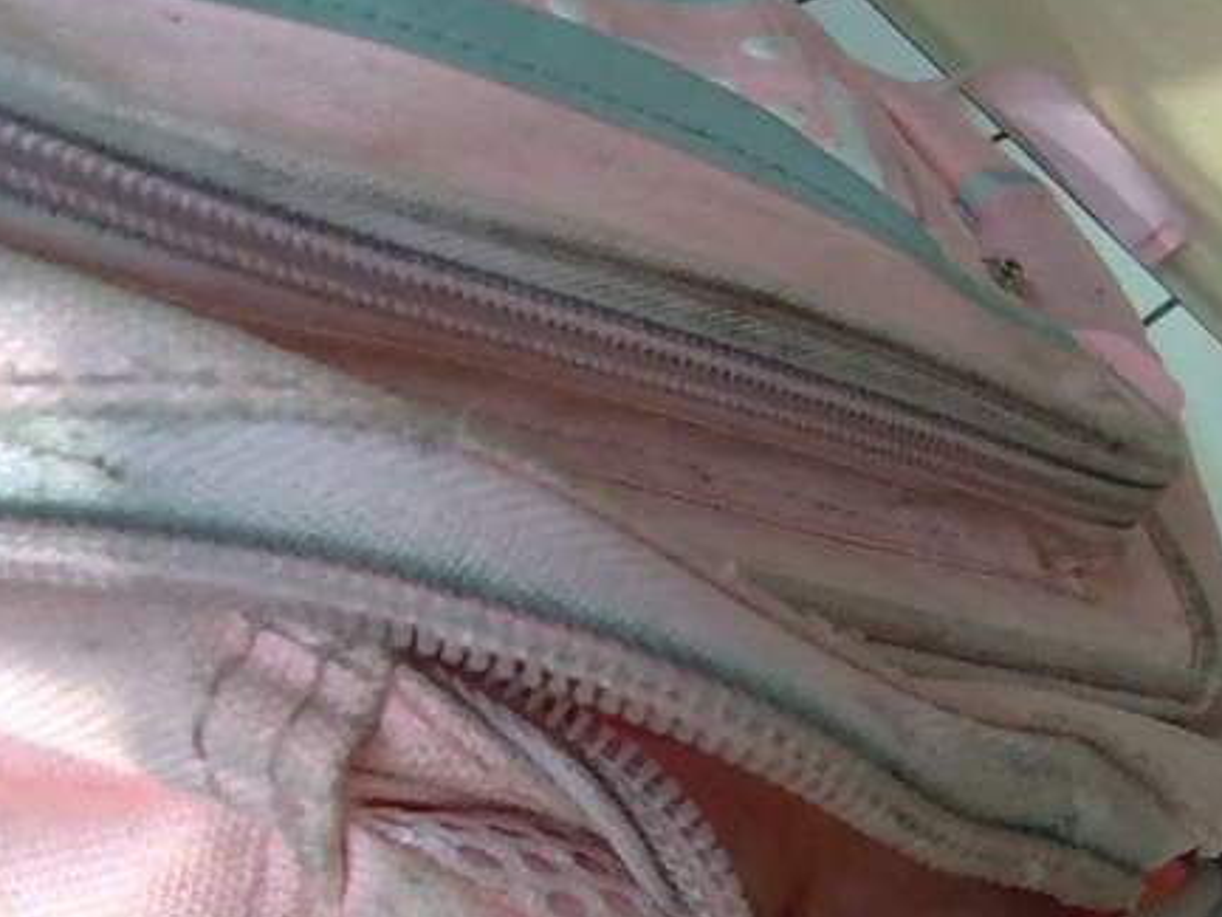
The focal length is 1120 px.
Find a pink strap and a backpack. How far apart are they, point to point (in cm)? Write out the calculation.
Pink strap: at (1023, 97), depth ≈ 47.4 cm
Backpack: at (492, 495), depth ≈ 6.8 cm
Offset across the image ≈ 25.7 cm
Depth offset = 47.4 - 6.8 = 40.6 cm
Straight-line distance = sqrt(offset across the image^2 + depth offset^2) = sqrt(25.7^2 + 40.6^2) = 48.1 cm
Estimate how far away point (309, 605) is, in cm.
6.5
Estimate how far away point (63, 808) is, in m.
0.068
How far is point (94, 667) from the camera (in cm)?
6.5
